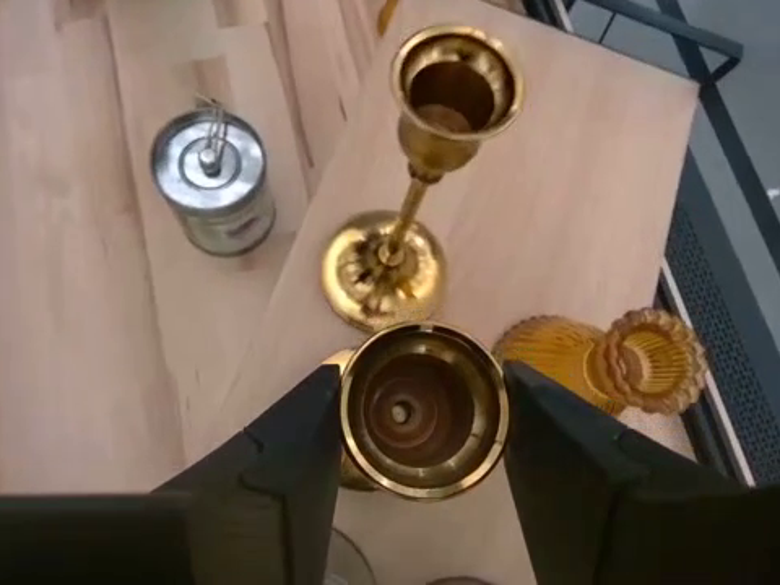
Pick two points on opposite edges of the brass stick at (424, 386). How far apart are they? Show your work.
Real span: about 3.3 cm
Endpoints: (424, 324), (424, 499)
Apparent span = 499 - 324 = 175 px
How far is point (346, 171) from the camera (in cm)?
29.4
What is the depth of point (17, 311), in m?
0.40
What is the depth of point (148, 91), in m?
0.46
